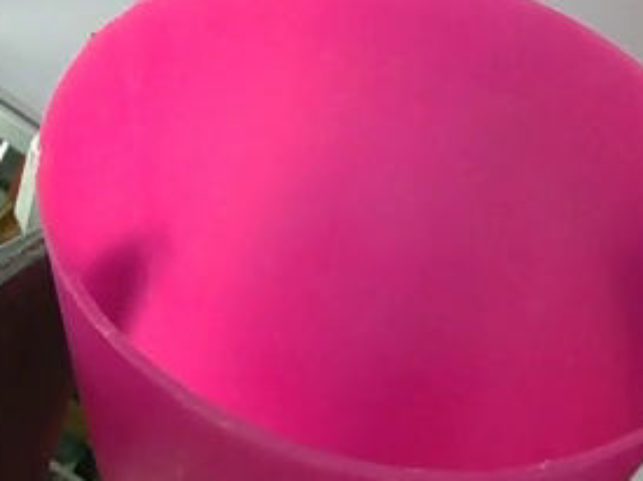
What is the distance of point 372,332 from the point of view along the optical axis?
17.8 cm

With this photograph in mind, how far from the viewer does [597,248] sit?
0.15 m

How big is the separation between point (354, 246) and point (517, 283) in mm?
32

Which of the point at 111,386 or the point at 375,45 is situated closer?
the point at 111,386

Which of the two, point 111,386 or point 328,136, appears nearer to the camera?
point 111,386

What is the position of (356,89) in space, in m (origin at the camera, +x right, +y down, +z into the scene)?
(0.006, -0.027, 0.159)

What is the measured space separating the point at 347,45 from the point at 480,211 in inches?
1.51

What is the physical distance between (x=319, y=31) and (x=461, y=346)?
64mm

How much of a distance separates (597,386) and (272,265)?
63mm

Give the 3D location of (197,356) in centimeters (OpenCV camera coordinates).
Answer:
(-2.2, 2.0, 17.1)

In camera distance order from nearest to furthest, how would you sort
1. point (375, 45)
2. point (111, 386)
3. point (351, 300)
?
point (111, 386) < point (375, 45) < point (351, 300)

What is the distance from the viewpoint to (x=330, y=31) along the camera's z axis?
0.15 meters

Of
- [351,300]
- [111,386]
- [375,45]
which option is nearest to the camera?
[111,386]

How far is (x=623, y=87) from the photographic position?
0.14 metres

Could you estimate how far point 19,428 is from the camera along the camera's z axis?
0.13 meters

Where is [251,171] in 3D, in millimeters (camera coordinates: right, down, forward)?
(-12, -12, 162)

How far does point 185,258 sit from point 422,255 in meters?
0.04

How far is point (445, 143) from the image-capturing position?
16.2cm

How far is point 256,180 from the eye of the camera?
0.536 ft

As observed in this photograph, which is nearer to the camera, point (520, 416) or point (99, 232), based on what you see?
point (99, 232)

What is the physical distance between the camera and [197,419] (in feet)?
0.29

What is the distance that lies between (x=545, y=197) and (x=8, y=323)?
86mm

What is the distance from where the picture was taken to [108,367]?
3.70 inches
